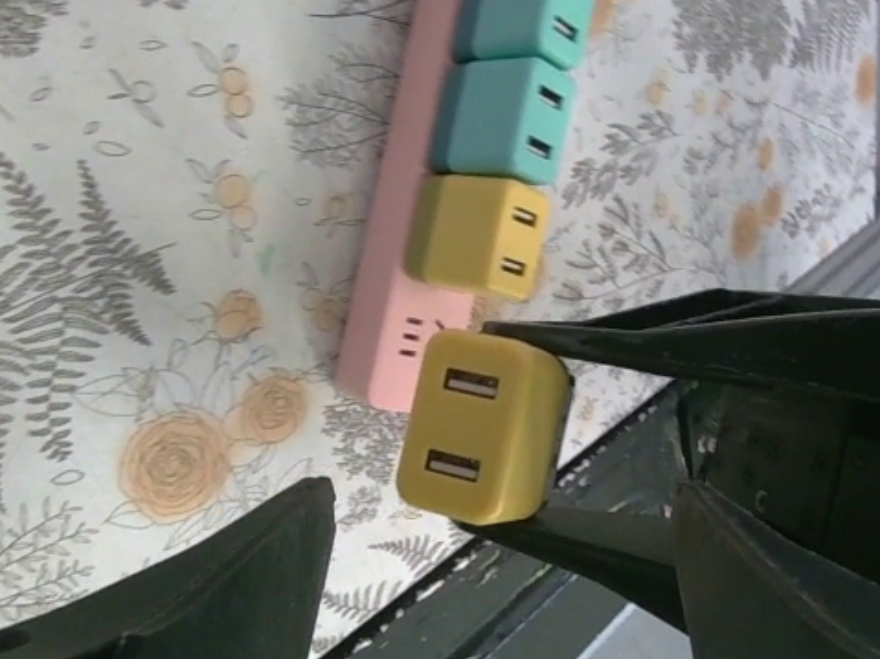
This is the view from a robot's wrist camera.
(1) Towing the yellow plug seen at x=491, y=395 and the pink power strip away from the lens together, is the pink power strip the trailing one? Answer in JSON.
Solution: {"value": "no"}
(2) If both were identical tools, which would look smaller to this wrist camera, the yellow plug or the pink power strip? Answer in JSON.
Solution: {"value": "the pink power strip"}
(3) From the camera's perspective, should a hand pushing the pink power strip sideways away from the gripper start on its right or left side? Answer in JSON.
Solution: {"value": "right"}
